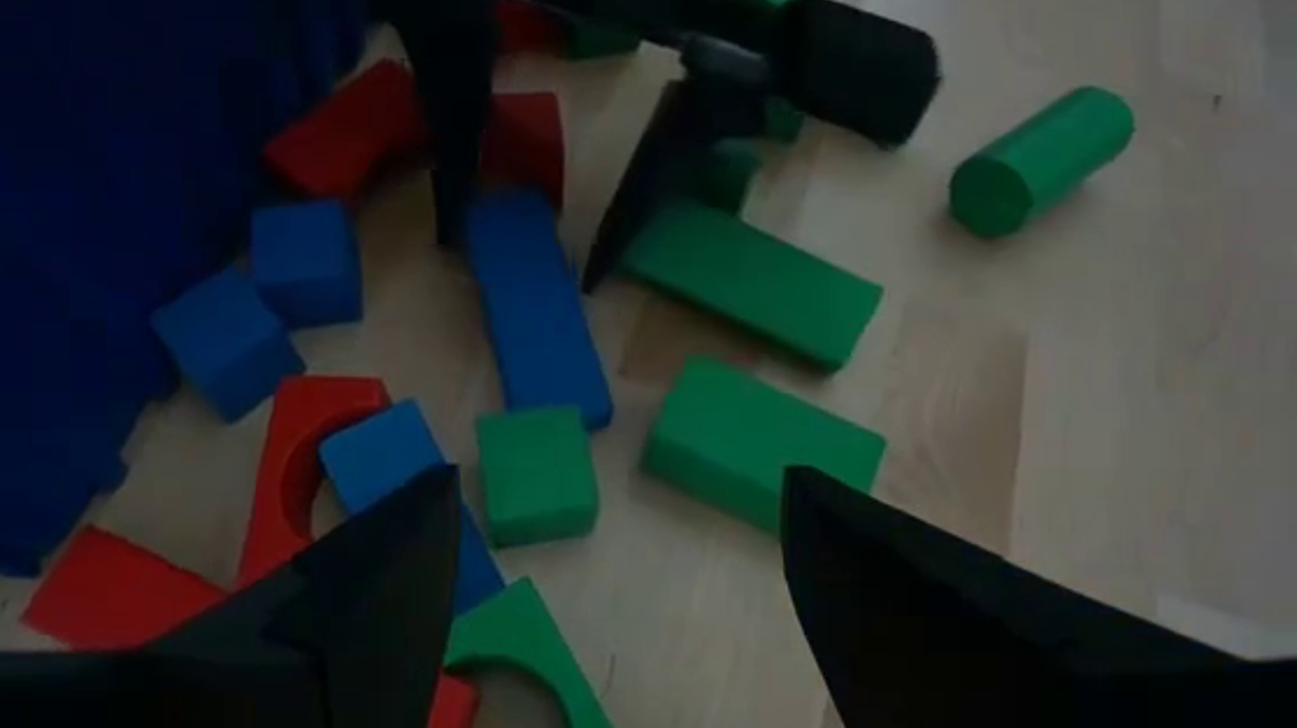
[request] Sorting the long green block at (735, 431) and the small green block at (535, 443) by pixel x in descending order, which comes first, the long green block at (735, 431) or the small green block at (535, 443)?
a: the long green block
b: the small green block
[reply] a
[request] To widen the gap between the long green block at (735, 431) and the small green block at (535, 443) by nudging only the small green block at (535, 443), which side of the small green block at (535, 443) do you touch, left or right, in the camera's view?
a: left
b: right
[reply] b
